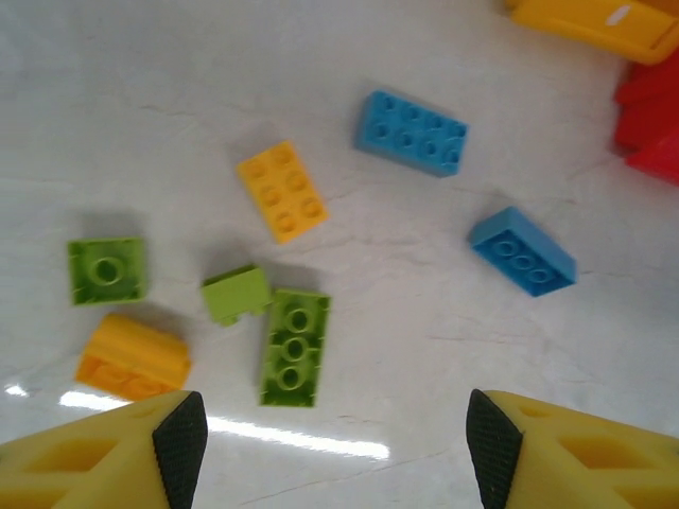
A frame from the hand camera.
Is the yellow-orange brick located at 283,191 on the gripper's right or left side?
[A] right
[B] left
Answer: [B] left
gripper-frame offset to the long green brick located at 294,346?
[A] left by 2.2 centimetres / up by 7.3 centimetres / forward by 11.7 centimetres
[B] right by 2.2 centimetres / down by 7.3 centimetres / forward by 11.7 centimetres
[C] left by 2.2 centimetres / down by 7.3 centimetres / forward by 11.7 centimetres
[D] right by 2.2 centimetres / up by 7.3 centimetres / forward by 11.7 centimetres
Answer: [C] left by 2.2 centimetres / down by 7.3 centimetres / forward by 11.7 centimetres
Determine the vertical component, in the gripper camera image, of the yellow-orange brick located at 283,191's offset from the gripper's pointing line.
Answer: Up by 0.5 centimetres
